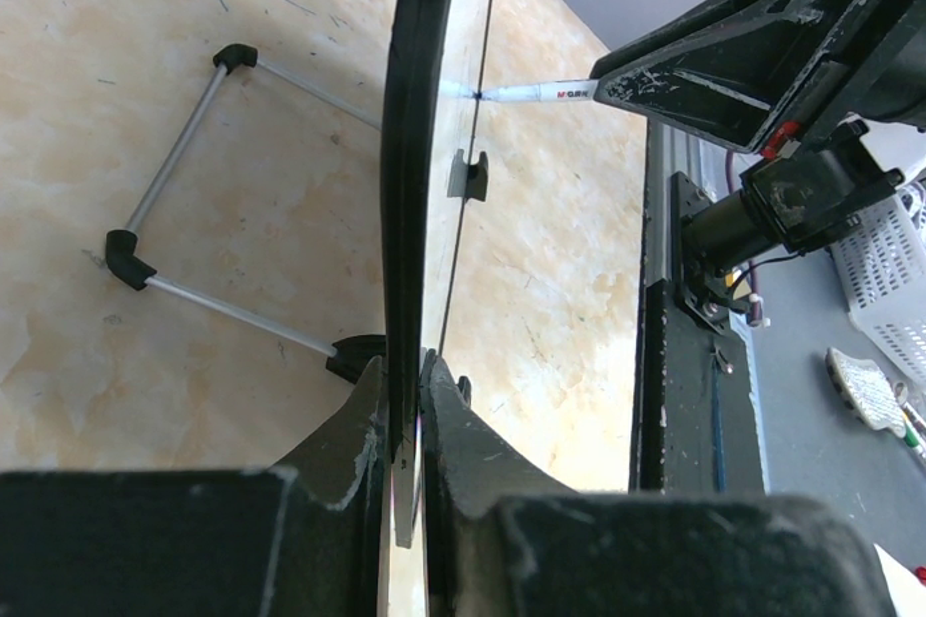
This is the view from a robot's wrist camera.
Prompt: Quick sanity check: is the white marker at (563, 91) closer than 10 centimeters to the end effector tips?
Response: No

